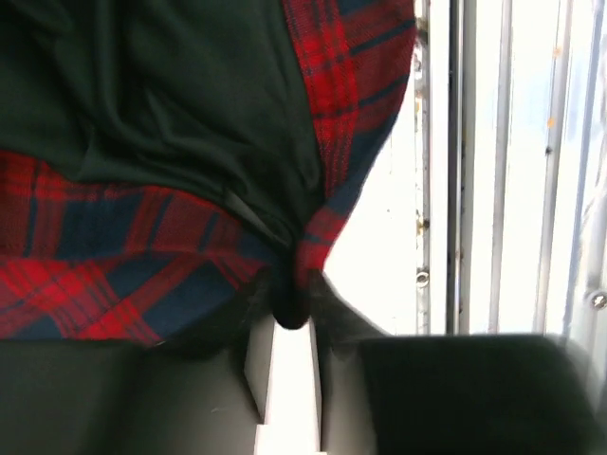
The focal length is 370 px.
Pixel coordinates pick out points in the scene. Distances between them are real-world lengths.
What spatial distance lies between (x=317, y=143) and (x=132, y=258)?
104 mm

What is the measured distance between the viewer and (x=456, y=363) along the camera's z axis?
0.105ft

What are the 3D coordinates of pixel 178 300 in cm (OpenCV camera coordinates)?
(-5.9, 3.2, 17.2)

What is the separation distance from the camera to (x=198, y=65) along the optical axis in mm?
162

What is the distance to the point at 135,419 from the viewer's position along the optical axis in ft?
0.116

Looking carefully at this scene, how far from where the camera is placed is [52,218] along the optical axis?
177 mm

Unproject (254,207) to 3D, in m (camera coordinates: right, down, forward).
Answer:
(-0.024, -0.012, 0.173)

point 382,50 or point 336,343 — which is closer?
point 336,343

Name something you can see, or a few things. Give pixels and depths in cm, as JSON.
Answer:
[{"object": "cloth", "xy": [313, 238], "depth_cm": 15.4}]

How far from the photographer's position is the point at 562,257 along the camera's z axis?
0.693 feet

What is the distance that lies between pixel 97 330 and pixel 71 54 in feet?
0.411

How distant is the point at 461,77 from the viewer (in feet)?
0.602

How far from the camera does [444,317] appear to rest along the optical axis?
216 millimetres

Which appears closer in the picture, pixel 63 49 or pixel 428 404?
pixel 428 404

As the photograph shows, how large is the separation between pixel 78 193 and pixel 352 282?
14.6 centimetres

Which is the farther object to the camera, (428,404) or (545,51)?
(545,51)

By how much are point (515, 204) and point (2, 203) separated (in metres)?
0.260

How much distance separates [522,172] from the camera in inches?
7.77
